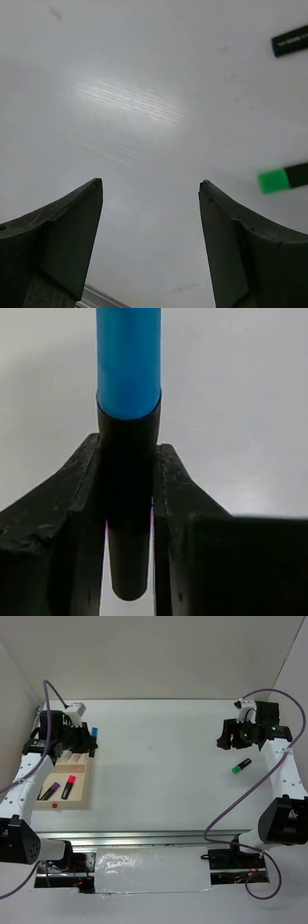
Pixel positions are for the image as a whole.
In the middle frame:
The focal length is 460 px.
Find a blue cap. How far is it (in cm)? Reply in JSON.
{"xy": [127, 346], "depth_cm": 9.7}
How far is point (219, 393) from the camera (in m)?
0.414
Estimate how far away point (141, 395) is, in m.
0.105
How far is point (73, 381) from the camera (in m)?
0.364
